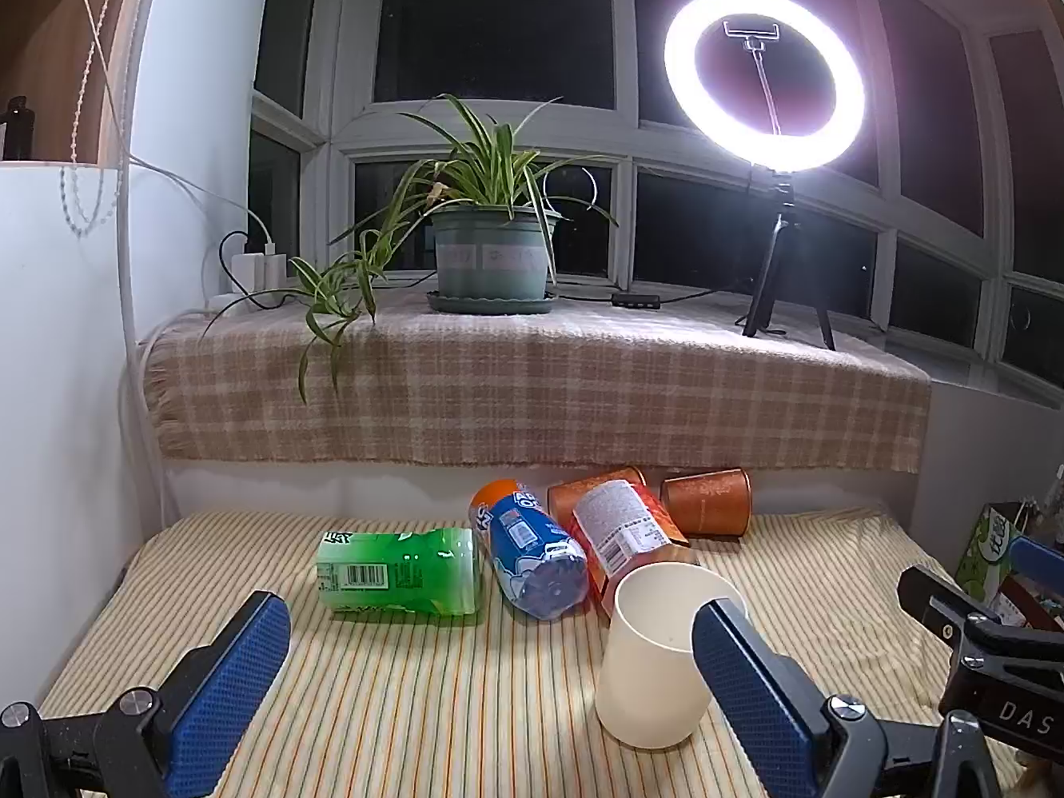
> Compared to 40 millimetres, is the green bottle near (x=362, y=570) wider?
Yes.
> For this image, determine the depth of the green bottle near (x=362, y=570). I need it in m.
0.337
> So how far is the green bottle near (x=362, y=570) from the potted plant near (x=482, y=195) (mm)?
391
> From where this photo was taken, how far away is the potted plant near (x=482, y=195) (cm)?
46.6
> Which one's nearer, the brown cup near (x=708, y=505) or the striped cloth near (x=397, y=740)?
striped cloth
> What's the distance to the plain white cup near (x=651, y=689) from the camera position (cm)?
22.5
